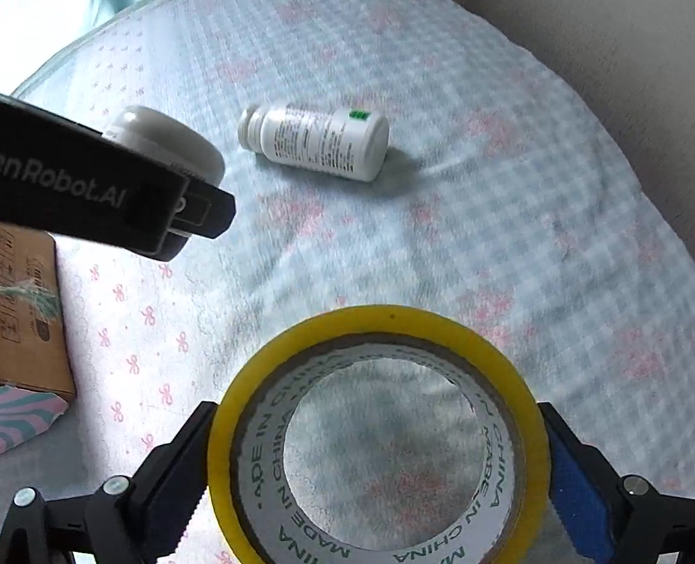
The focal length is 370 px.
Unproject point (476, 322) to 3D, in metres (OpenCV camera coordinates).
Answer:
(0.082, 0.025, 0.226)

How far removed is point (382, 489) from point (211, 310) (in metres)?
0.166

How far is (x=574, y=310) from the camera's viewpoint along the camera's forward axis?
0.220 metres

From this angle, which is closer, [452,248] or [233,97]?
[452,248]

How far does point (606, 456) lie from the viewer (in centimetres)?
18.1

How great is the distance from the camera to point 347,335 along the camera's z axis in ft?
0.325

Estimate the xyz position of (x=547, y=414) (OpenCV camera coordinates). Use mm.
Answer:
(60, 39, 95)

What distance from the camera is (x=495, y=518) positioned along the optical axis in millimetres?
89

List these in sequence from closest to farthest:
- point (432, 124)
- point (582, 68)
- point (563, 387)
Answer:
point (563, 387), point (432, 124), point (582, 68)

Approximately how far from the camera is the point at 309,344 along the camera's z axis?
0.325ft

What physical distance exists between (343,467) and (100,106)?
47.6 centimetres

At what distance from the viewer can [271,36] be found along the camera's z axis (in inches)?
13.61

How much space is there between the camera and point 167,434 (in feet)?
0.732

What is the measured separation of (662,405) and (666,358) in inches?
1.44

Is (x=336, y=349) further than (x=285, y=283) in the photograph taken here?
No

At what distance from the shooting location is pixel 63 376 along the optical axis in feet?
0.773

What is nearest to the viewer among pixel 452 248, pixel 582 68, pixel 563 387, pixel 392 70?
pixel 563 387

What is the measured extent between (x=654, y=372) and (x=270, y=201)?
12.47 inches

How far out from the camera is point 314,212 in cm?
26.6

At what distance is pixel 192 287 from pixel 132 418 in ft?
0.362

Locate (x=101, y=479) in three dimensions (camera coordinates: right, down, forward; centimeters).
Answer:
(-19.9, 15.0, 21.4)

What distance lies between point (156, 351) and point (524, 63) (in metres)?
0.434
